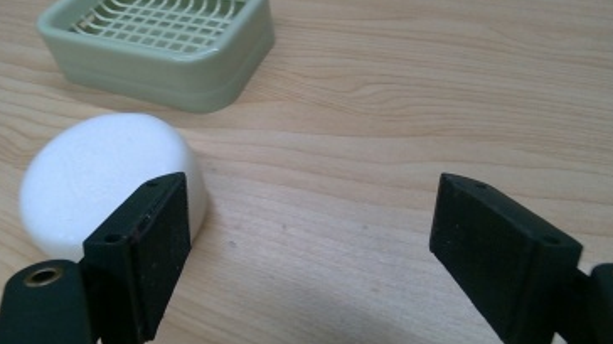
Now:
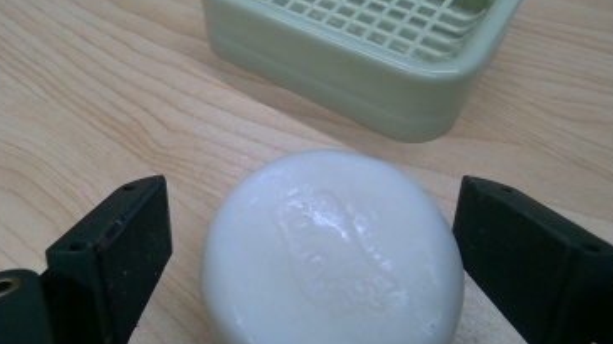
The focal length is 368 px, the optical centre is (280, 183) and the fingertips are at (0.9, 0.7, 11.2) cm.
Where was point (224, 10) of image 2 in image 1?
[59, 45]
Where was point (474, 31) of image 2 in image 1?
[228, 27]
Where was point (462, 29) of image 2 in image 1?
[224, 28]
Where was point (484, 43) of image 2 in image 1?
[229, 32]
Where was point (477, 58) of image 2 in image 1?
[223, 42]
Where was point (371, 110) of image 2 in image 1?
[171, 94]
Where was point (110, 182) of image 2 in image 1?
out of view
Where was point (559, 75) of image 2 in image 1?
[315, 51]
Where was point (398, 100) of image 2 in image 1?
[180, 82]
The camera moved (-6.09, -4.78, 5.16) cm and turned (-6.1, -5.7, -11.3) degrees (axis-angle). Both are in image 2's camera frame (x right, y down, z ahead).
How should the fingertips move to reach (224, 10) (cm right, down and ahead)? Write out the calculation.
Match in image 1: (59, 45)
Lens distortion: small
Corrected for the turn = (59, 45) rotated by (6.1, 5.7, 11.3) degrees = (131, -31)
Disparity in x = 131 - 224 = -93 px
Pixels from centre = 131 - 280 = -149 px
Depth = (focal length · move right - pixels from centre · move ahead) / disparity = (368 · (-6.09) - (-149) · 5.16) / (-93) = (-2241.12 - (-768.84)) / (-93) = -1472.28 / (-93) = 15.8 cm
Right of the camera = (x - centre x) · depth / focal length = (224 - 280) · 15.8 / 368 = -2.4 cm
Down from the camera = (y - centre y) · depth / focal length = (10 - 183) · 15.8 / 368 = -7.4 cm
Offset = (right, down, depth) - fingertips = (-2.4, -7.4, 15.8) - (0.9, 0.7, 11.2) = (-3.3, -8.1, 4.6) cm
Between the fingers? no
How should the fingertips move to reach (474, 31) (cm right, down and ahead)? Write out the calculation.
Match in image 1: (228, 27)
Lens distortion: small
Corrected for the turn = (228, 27) rotated by (6.1, 5.7, 11.3) degrees = (300, -24)
Disparity in x = 300 - 474 = -174 px
Pixels from centre = 300 - 280 = 20 px
Depth = (focal length · move right - pixels from centre · move ahead) / disparity = (368 · (-6.09) - 20 · 5.16) / (-174) = (-2241.12 - 103.2) / (-174) = -2344.32 / (-174) = 13.5 cm
Right of the camera = (x - centre x) · depth / focal length = (474 - 280) · 13.5 / 368 = 7.1 cm
Down from the camera = (y - centre y) · depth / focal length = (31 - 183) · 13.5 / 368 = -5.6 cm
Offset = (right, down, depth) - fingertips = (7.1, -5.6, 13.5) - (0.9, 0.7, 11.2) = (6.2, -6.3, 2.3) cm
Between the fingers? no
